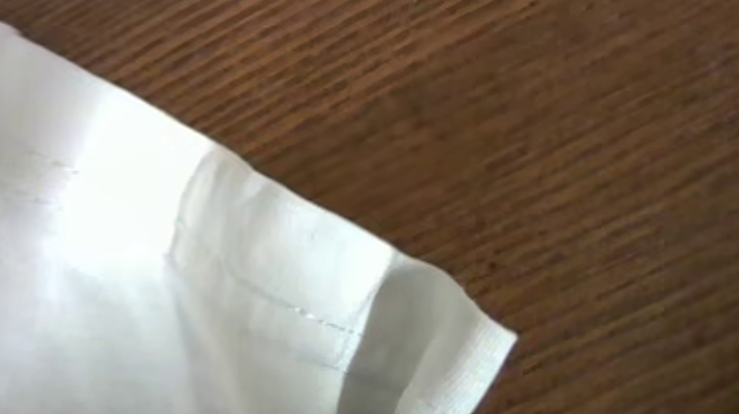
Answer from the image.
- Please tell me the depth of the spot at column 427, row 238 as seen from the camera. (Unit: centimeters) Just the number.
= 10.6
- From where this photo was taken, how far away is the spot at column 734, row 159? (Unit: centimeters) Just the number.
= 10.2
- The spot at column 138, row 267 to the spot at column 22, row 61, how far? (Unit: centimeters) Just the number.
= 4.2
